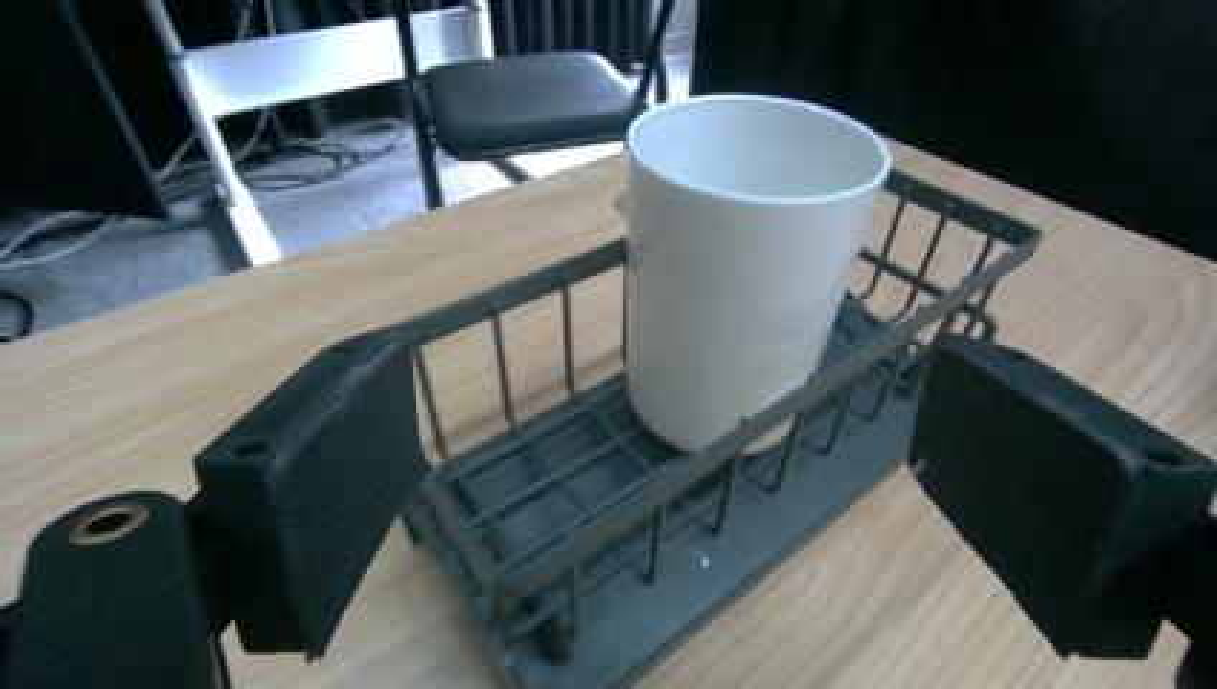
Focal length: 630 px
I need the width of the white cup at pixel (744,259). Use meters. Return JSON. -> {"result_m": 0.064}
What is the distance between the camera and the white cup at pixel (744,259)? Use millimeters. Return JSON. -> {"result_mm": 159}
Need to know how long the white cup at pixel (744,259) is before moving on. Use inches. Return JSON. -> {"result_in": 4.6}
